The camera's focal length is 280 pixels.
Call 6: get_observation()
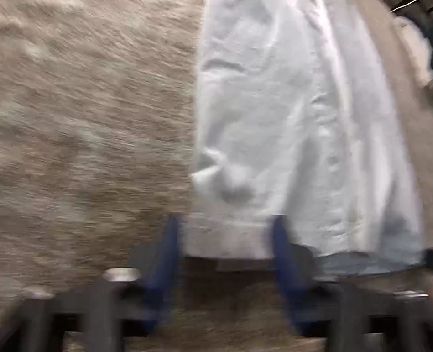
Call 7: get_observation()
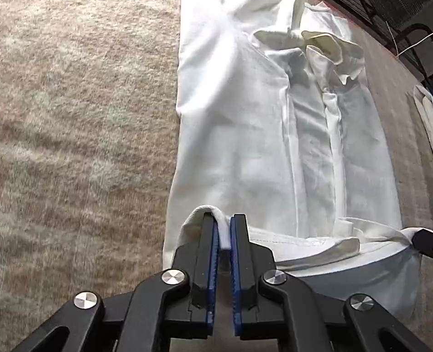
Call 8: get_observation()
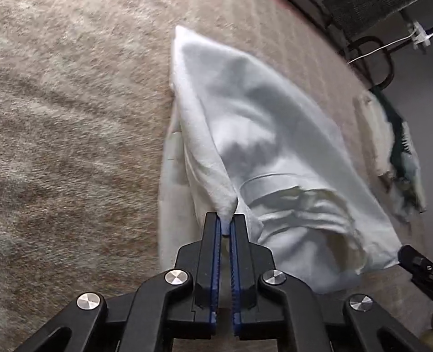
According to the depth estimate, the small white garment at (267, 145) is 234 mm from the camera.
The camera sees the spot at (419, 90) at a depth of 1208 mm.
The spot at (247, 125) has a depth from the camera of 227 mm.
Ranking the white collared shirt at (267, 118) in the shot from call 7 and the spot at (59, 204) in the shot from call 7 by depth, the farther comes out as the white collared shirt at (267, 118) in the shot from call 7.
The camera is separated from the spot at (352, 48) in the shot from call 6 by 262 mm.
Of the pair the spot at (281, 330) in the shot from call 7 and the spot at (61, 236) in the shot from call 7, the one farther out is the spot at (61, 236) in the shot from call 7.
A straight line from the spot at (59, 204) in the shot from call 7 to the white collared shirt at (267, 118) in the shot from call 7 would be 151 mm long.
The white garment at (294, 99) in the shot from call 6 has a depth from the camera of 195 mm.
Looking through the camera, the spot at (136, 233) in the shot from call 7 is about 144 mm away.
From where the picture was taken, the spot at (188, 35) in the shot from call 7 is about 203 mm away.
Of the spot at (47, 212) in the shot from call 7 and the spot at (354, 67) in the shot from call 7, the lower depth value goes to the spot at (47, 212) in the shot from call 7.
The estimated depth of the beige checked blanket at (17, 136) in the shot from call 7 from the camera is 131 mm.
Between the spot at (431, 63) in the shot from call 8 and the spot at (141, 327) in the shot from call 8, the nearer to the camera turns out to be the spot at (141, 327) in the shot from call 8.
